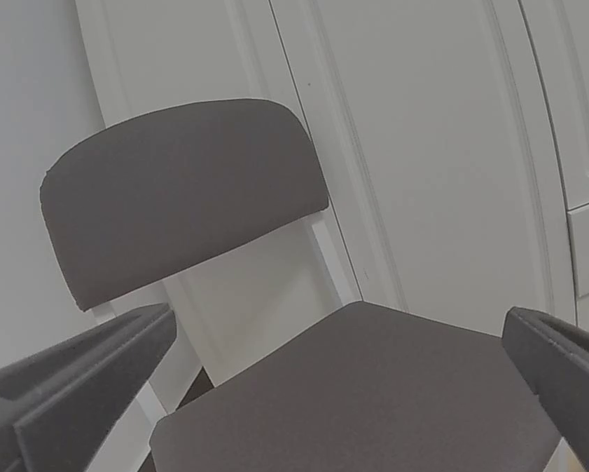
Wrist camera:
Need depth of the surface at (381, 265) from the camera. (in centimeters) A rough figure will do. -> About 65 centimeters
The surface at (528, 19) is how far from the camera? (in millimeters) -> About 433 millimeters
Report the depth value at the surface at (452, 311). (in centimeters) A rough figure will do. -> About 66 centimeters
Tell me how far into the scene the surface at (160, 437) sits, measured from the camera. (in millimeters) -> About 427 millimeters
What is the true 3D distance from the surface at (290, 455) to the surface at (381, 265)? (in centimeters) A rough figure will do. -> About 38 centimeters
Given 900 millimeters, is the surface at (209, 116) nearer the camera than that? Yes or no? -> Yes
